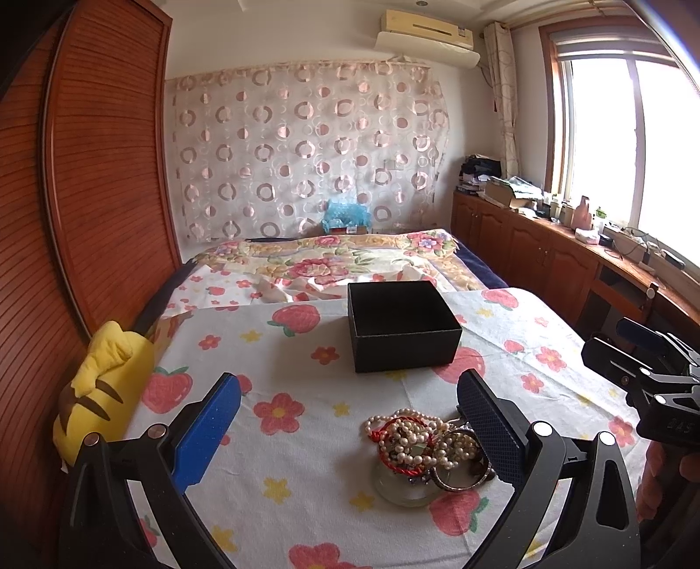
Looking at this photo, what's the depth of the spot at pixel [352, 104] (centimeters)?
166.3

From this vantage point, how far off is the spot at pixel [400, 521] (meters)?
0.158

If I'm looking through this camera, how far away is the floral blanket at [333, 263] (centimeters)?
125.8

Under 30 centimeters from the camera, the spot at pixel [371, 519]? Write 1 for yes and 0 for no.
1

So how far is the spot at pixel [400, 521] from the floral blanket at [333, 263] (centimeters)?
115.8

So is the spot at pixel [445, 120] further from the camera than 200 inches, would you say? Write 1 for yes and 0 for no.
0

